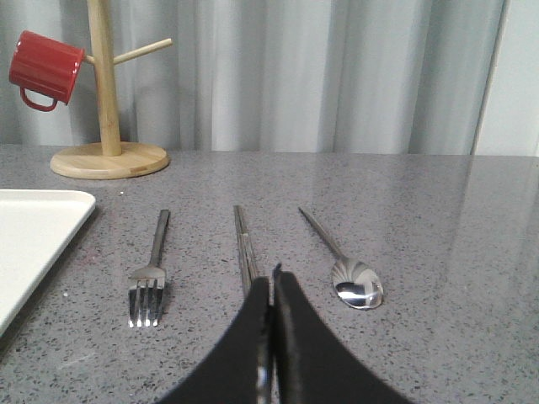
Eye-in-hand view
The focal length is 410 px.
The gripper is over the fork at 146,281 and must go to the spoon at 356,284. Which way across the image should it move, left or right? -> right
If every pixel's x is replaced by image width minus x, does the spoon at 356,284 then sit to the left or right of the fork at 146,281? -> left
